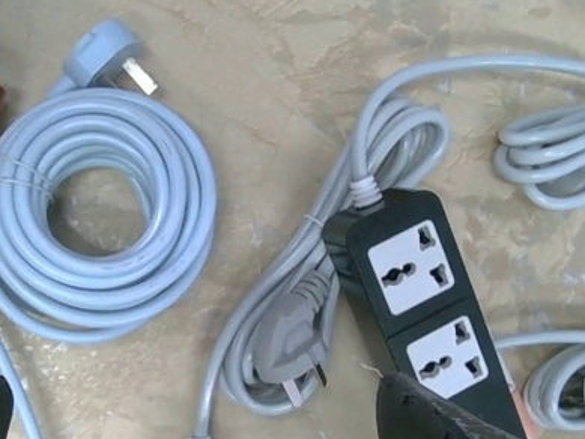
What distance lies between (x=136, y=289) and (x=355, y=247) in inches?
3.87

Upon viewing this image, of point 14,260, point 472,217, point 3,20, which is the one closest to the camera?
point 14,260

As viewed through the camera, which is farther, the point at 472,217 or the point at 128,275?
the point at 472,217

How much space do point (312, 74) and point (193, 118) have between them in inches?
2.67

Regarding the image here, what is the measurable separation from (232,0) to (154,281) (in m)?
0.158

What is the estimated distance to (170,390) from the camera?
1.065 feet

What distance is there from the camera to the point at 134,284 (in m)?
0.279

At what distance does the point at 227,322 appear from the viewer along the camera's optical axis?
1.042ft

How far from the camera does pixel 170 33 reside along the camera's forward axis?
33.7 cm

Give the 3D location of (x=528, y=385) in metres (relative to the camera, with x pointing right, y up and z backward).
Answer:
(0.129, -0.092, -0.365)

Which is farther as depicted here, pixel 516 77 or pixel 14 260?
pixel 516 77

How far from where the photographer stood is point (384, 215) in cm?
29.2

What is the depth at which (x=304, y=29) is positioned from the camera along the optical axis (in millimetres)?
354

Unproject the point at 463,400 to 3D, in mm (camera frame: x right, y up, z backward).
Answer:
(78, -83, -299)

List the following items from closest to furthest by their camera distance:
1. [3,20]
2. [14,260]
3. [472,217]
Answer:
1. [14,260]
2. [3,20]
3. [472,217]

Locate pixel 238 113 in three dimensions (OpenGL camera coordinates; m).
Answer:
(-0.029, 0.055, -0.342)

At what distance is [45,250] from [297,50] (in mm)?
170

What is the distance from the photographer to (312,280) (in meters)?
0.309

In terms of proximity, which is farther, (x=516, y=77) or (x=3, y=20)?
(x=516, y=77)

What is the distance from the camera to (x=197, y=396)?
328 millimetres

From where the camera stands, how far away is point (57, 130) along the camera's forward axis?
0.278m

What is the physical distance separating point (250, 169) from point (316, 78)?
60 mm

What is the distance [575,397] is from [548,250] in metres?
0.082
